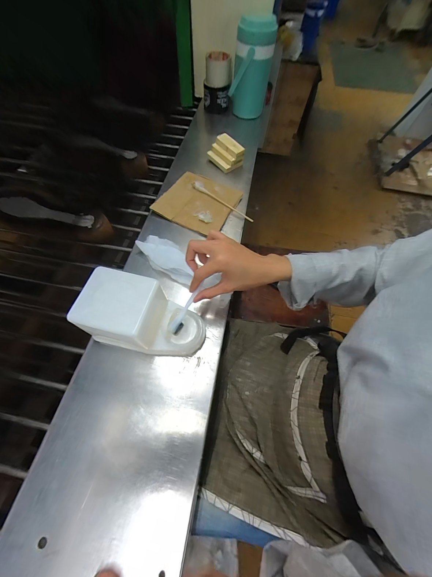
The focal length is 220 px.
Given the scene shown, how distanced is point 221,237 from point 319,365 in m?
0.28

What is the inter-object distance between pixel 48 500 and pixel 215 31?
112.4 cm

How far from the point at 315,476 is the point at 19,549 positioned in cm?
39.7

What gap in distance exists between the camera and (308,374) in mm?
374

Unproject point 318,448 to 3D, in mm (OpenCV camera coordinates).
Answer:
(151, 234, 319)

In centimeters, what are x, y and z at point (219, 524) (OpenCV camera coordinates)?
(0.6, 39.8, 36.7)

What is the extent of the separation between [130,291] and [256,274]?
19.3 centimetres

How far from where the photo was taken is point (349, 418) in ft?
0.80

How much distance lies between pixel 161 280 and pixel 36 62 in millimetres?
947

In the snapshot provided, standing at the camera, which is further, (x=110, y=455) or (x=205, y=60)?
(x=205, y=60)

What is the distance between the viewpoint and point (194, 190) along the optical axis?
57.6cm

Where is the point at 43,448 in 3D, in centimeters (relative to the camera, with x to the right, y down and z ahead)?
(-25.6, 23.7, 32.1)

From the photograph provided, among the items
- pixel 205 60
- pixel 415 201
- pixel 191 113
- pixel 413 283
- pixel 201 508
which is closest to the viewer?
pixel 413 283

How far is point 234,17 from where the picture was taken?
53.9 cm

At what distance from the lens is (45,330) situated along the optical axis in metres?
0.68

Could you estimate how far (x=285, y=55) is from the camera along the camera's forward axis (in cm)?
128.6

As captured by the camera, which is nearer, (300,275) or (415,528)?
(415,528)

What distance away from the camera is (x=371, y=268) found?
0.33 m

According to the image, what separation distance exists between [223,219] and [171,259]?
17.5 centimetres

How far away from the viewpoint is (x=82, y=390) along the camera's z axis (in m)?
0.36

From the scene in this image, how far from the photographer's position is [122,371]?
37.2 cm

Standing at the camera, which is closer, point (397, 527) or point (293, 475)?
point (397, 527)

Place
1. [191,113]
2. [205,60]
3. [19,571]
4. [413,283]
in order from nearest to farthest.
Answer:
[413,283], [19,571], [205,60], [191,113]
